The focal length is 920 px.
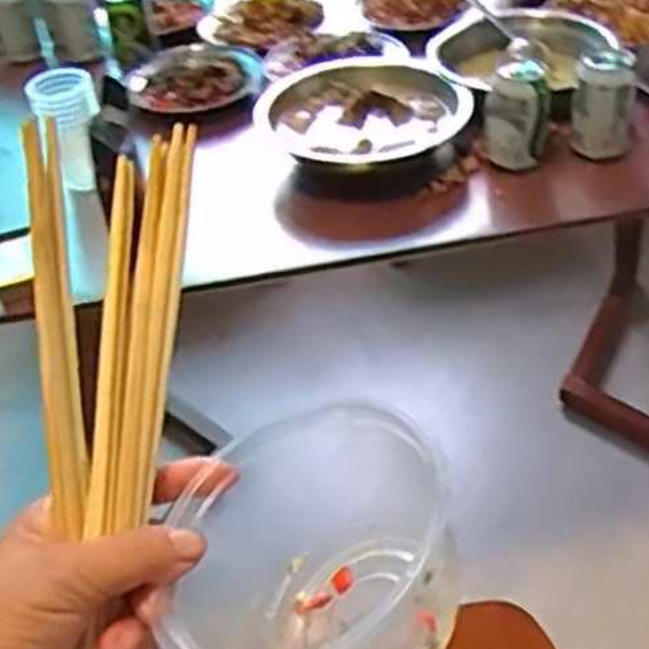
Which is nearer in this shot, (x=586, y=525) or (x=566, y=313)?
(x=586, y=525)

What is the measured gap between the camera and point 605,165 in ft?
3.531

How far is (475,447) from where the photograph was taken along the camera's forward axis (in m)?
1.685

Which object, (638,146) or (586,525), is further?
(586,525)

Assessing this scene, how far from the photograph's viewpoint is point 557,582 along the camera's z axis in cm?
147.2

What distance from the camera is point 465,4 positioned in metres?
1.361

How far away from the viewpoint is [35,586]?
1.066ft

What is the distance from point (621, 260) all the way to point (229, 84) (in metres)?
1.019

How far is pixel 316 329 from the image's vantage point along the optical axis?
197.2 centimetres

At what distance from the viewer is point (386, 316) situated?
2.013 m

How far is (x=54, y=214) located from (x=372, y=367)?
1598mm

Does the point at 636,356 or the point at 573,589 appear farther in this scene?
the point at 636,356

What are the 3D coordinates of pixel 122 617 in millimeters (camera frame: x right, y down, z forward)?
(-74, 107, 343)

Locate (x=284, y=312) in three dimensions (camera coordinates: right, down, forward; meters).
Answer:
(-0.084, -0.026, 1.924)

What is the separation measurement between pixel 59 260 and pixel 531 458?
1435 mm

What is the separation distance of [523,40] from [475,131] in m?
0.210

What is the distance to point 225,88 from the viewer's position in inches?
47.94

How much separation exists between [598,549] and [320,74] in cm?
90.4

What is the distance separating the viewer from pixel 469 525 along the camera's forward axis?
1.554 metres

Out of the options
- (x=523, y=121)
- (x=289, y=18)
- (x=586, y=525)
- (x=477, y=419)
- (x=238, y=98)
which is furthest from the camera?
(x=477, y=419)

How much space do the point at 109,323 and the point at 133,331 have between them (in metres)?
0.010

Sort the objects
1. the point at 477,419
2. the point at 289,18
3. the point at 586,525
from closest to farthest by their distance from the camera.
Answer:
the point at 289,18, the point at 586,525, the point at 477,419

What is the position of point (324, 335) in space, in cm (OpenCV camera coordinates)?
(0.0, 2.2, 198.7)
